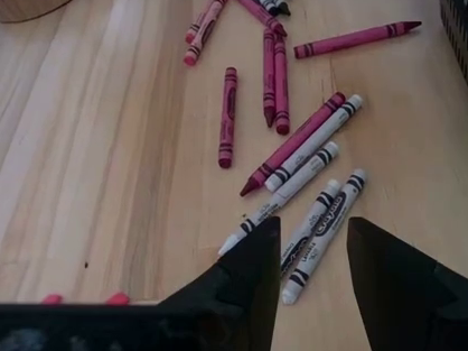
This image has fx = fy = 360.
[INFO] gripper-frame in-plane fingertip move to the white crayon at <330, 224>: Right 1.4 cm; down 3.7 cm.
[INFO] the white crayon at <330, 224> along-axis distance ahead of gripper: 7.5 cm.
